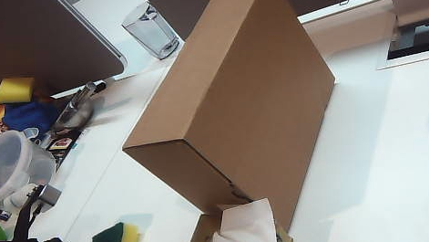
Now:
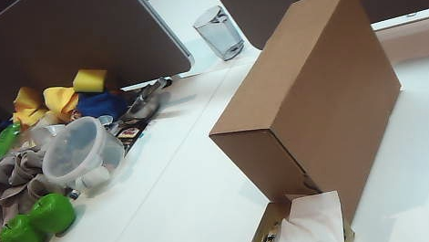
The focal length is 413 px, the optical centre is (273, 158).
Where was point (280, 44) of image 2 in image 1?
[199, 42]
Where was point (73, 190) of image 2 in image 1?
[2, 211]
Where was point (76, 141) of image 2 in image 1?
[2, 157]
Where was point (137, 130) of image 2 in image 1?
[69, 140]
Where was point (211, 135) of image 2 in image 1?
[125, 149]
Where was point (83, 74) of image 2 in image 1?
[7, 83]
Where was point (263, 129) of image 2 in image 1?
[177, 139]
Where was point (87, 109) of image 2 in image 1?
[15, 121]
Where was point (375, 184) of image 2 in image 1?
[313, 184]
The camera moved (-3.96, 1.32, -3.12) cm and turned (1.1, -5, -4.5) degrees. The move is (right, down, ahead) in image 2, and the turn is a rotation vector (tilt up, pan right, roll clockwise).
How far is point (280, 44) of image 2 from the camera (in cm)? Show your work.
Match in image 1: (199, 42)
Lens distortion: small
Corrected for the turn = (199, 42) rotated by (-1.1, 5, 4.5) degrees = (245, 48)
Shift in x = 245 - 280 = -35 px
Pixels from centre = 245 - 273 = -28 px
Depth = (focal length · move right - pixels from centre · move ahead) / shift = (413 · (-3.96) - (-28) · (-3.12)) / (-35) = (-1635.48 - 87.36) / (-35) = -1722.84 / (-35) = 49.2 cm
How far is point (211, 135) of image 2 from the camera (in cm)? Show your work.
Match in image 1: (125, 149)
Lens distortion: small
Corrected for the turn = (125, 149) rotated by (-1.1, 5, 4.5) degrees = (165, 147)
Shift in x = 165 - 211 = -46 px
Pixels from centre = 165 - 273 = -108 px
Depth = (focal length · move right - pixels from centre · move ahead) / shift = (413 · (-3.96) - (-108) · (-3.12)) / (-46) = (-1635.48 - 336.96) / (-46) = -1972.44 / (-46) = 42.9 cm
